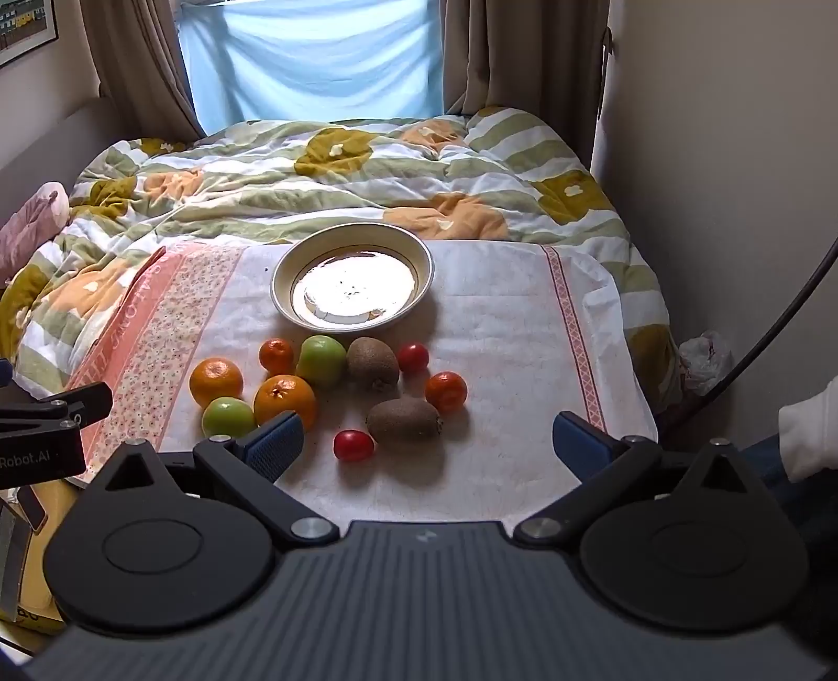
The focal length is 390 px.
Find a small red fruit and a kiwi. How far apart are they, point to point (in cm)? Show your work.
Small red fruit: pixel (414, 358), depth ≈ 39.0 cm
Kiwi: pixel (371, 360), depth ≈ 36.7 cm
Offset in the image plane ≈ 4.1 cm
Depth offset = 39.0 - 36.7 = 2.3 cm
Total distance = sqrt(offset in the image plane^2 + depth offset^2) = sqrt(4.1^2 + 2.3^2) = 4.7 cm
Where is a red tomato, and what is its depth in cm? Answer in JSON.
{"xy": [353, 445], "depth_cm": 32.9}
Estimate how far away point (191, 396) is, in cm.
38.0
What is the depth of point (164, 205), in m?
0.99
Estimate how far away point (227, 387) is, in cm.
35.2
